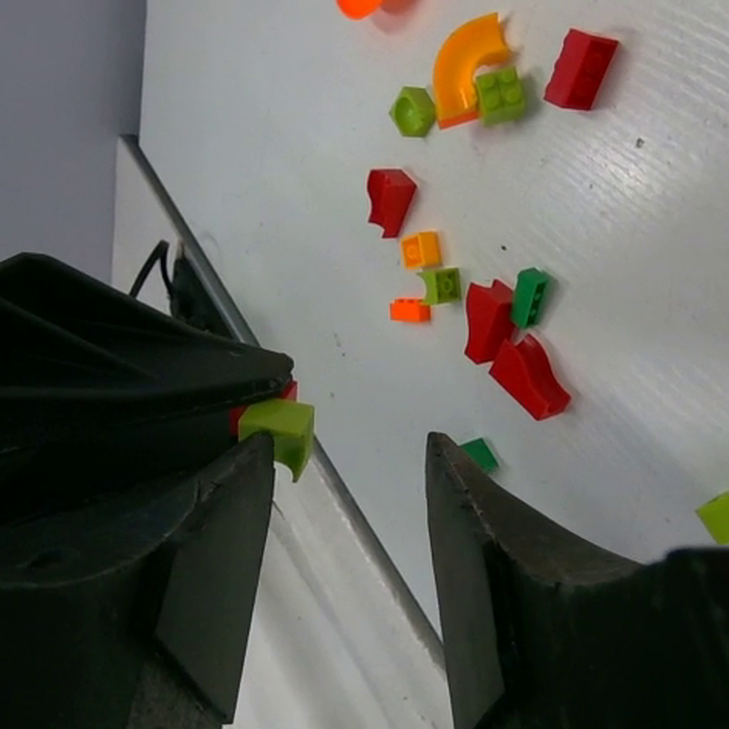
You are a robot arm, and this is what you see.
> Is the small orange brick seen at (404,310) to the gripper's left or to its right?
Right
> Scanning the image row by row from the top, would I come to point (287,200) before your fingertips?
Yes
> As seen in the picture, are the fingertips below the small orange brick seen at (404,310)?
Yes
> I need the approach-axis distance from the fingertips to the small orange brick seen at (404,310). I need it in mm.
145 millimeters
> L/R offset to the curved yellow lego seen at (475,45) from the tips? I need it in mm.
46 millimeters right
